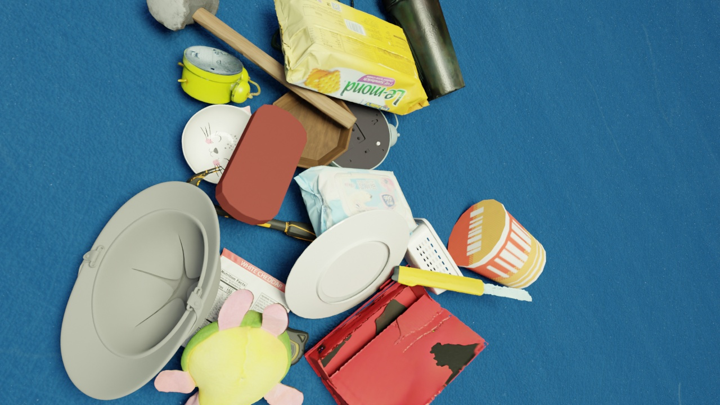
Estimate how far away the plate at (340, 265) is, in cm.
74.1
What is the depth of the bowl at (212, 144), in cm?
74.6
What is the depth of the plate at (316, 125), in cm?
77.3
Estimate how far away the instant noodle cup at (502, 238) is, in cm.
87.4
